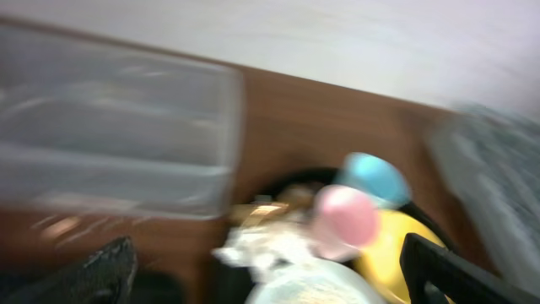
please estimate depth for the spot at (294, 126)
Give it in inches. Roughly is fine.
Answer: 20 inches.
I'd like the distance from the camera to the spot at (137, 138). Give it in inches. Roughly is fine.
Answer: 16 inches.
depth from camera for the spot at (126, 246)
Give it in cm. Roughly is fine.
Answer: 9 centimetres.
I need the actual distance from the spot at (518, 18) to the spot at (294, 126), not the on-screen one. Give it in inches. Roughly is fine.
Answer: 19 inches.
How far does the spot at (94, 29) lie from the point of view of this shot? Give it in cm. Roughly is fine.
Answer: 53 centimetres.
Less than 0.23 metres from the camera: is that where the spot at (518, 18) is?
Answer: Nope.
